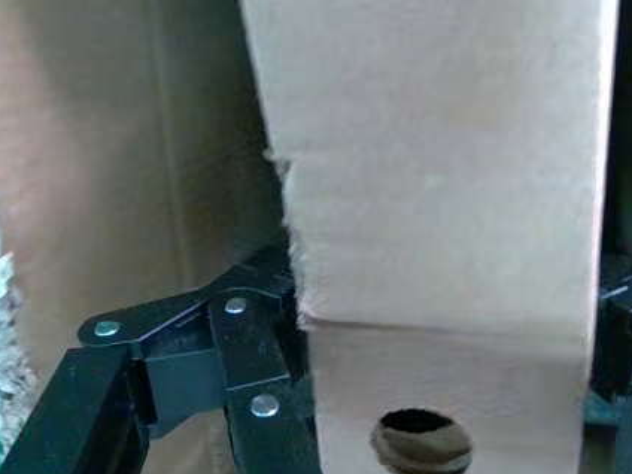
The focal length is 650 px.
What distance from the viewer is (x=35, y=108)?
0.260 metres

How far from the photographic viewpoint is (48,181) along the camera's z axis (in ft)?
0.881

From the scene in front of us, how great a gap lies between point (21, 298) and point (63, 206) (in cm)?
4.2

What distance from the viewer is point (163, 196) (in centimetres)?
34.7

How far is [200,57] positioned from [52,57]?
0.391 feet

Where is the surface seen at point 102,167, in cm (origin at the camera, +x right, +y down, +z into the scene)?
(-9.4, -3.1, 30.0)

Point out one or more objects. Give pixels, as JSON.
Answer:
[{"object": "small box", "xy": [437, 128]}]

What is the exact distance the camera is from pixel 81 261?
11.42 inches

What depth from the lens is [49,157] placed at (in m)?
0.269

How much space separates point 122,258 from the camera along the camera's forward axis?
0.320 m

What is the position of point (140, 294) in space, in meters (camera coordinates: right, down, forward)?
(-0.085, 0.028, 0.334)

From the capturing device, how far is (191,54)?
0.367m

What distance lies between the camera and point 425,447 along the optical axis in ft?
0.478

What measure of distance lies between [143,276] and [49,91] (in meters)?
0.106
